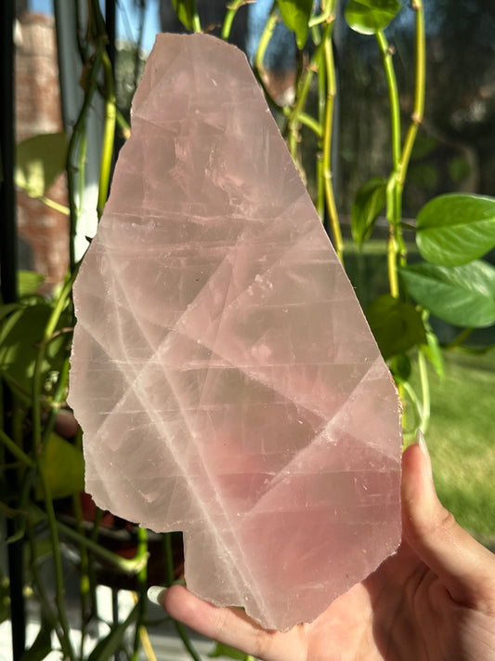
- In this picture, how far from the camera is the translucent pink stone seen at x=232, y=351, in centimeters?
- Around 34.9 centimeters.
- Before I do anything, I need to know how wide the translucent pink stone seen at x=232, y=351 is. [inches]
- Approximately 4.3 inches.
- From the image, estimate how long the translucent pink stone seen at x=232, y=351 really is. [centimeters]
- Probably 22.5 centimeters.
